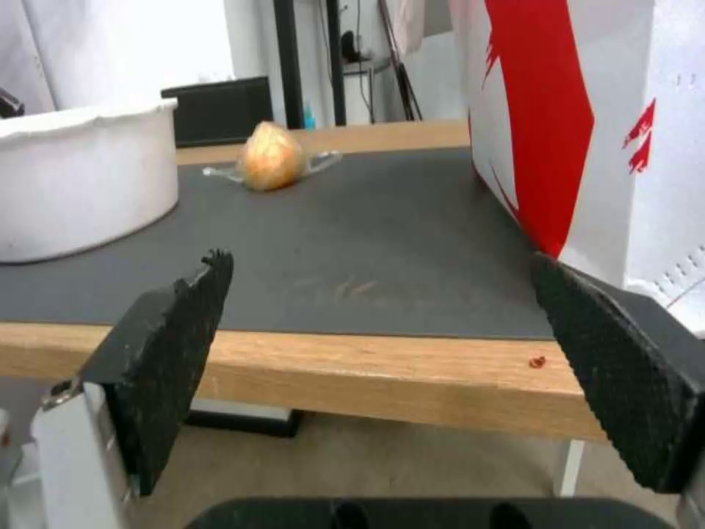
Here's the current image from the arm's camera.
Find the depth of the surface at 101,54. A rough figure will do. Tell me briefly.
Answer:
From where the picture was taken, the surface at 101,54 is about 36 in away.
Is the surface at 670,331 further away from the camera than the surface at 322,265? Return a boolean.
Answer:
False
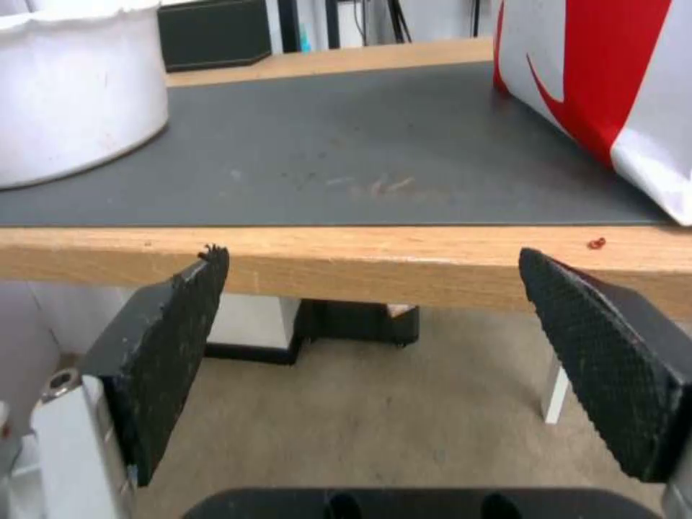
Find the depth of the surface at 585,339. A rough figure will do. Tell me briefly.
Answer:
From where the picture was taken, the surface at 585,339 is about 4 in away.
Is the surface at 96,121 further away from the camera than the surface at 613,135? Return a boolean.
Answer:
True
